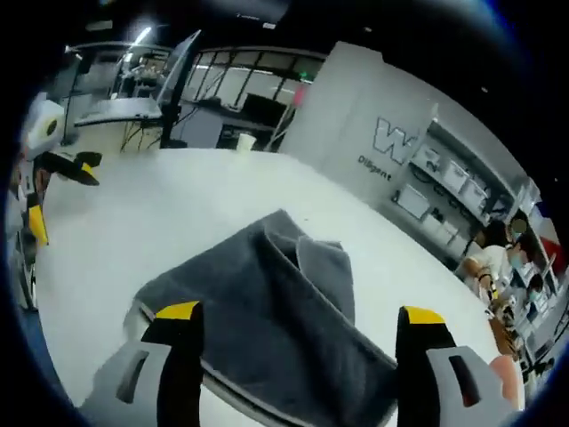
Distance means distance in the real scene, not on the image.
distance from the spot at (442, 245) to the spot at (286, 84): 3.7 m
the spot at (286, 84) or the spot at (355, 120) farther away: the spot at (286, 84)
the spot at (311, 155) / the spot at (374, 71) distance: 1.7 m
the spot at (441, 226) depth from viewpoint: 1.8 m
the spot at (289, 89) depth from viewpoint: 2.9 m
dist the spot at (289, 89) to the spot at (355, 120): 1.6 m
